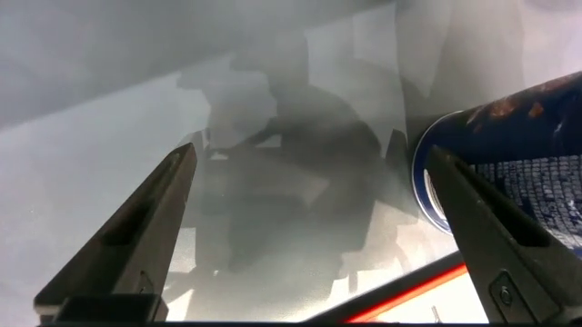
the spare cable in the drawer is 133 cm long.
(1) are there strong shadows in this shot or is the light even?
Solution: strong shadows, uneven light
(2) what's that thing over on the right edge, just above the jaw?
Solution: a dark blue cylinder, maybe a can
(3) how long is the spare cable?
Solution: 133 cm
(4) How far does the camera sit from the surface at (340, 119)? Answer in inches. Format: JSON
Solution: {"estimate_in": 6}
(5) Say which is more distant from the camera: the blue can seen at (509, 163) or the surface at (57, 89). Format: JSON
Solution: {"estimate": "surface at (57, 89)"}
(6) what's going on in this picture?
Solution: a gripper's two dark jaws are over a shiny grey surface with shadows on it, with a dark blue cylindrical object on the right and a red and black strip near the bottom.
